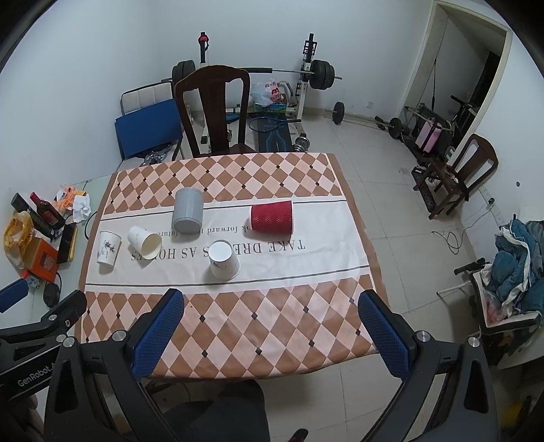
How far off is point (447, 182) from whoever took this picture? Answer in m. 1.280 m
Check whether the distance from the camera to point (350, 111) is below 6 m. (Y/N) Y
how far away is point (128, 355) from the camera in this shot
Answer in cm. 6.1 cm
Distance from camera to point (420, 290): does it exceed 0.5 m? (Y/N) Y
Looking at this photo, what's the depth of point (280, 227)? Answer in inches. 20.2 in
